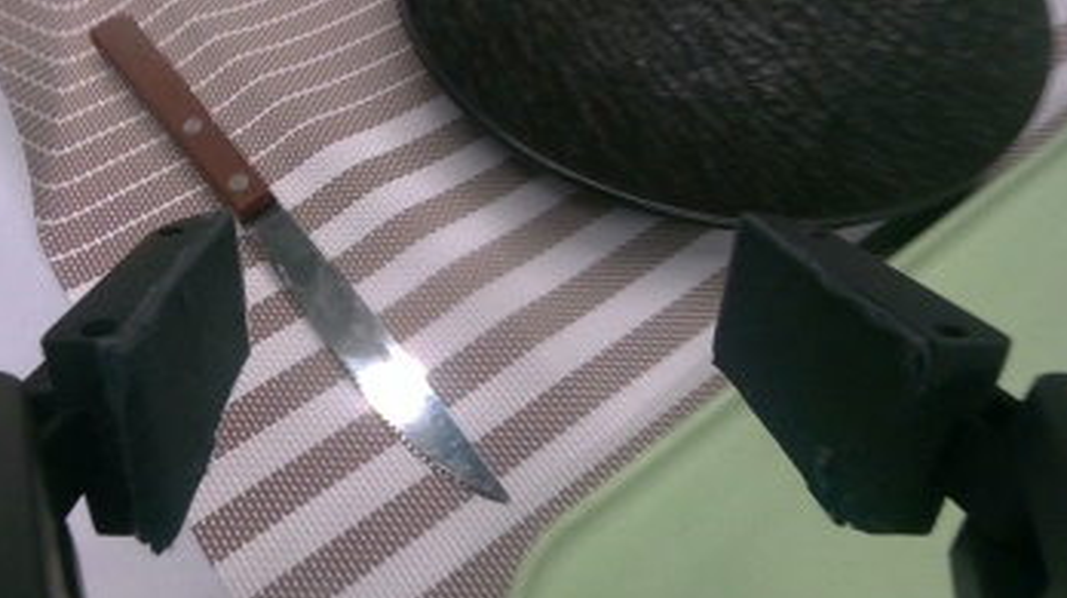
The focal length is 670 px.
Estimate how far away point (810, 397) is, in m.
0.09
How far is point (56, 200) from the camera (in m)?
0.20
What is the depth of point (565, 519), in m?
0.15
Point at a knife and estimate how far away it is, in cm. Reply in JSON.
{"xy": [390, 375], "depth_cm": 17.9}
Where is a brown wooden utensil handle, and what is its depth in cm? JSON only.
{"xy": [124, 44], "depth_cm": 22.3}
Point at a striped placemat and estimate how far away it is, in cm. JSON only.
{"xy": [538, 289], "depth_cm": 18.9}
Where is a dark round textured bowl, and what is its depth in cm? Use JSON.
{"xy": [792, 81], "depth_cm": 21.4}
